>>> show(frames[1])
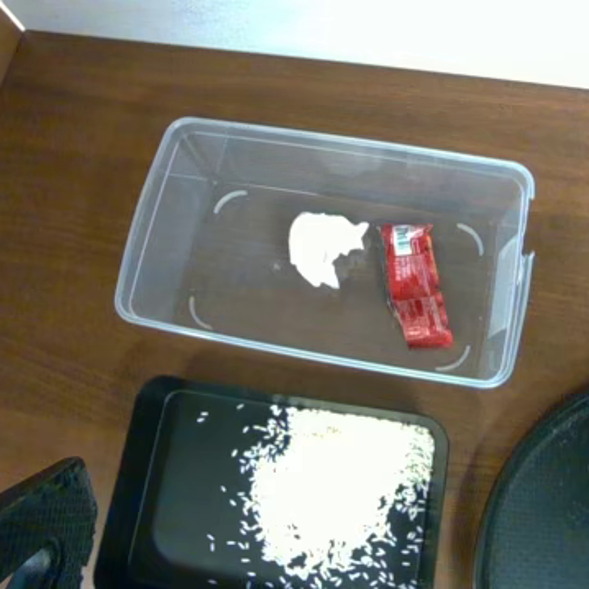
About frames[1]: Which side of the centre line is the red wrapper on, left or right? Right
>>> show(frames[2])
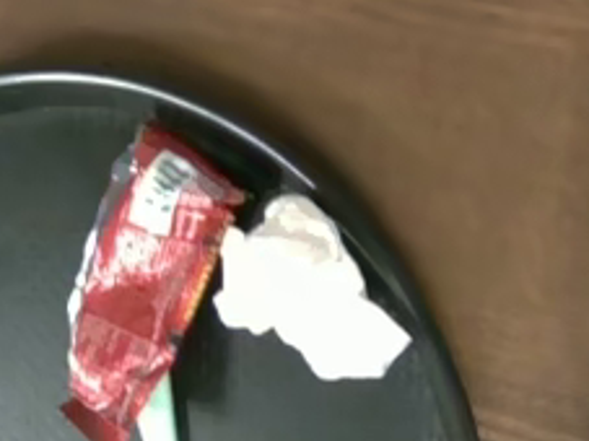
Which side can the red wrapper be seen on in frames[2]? Left
